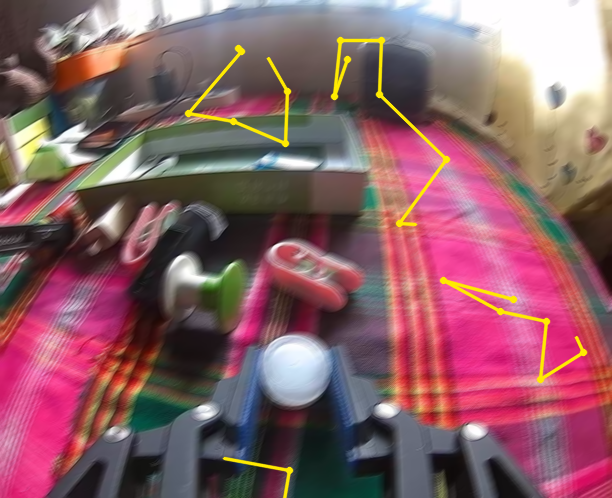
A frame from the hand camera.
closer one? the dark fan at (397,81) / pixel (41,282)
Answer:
pixel (41,282)
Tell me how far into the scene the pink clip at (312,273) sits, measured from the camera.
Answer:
0.149 m
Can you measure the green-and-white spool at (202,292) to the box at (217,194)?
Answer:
0.098 m
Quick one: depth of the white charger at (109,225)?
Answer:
0.171 m
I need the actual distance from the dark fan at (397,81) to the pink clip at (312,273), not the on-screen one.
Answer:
0.375 m
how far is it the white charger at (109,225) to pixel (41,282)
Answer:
0.081 m
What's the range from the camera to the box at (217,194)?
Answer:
0.201 m
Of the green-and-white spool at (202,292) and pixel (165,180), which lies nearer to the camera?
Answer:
the green-and-white spool at (202,292)
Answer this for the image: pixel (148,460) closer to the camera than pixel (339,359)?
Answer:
yes
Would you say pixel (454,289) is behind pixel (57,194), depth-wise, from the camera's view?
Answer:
no
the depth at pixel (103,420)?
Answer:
0.093 m
